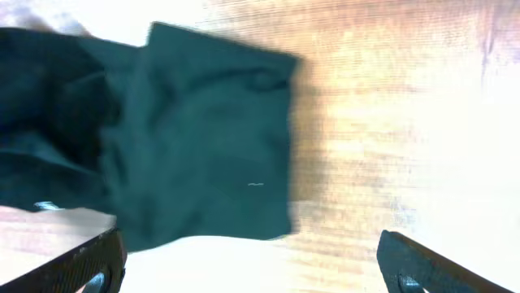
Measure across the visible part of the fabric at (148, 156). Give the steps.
Real size: about 20.1 cm
Edges: (148, 42), (148, 248)
Size in the image = 248 - 42 = 206 px
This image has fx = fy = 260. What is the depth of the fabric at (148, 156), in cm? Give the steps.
Depth = focal length * real size / size in the image = 260 * 20.1 / 206 = 25.4 cm
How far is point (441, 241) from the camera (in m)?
0.203
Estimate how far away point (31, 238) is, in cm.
31.8
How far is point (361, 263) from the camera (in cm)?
22.2
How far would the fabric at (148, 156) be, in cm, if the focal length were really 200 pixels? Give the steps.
Depth = focal length * real size / size in the image = 200 * 20.1 / 206 = 19.5 cm
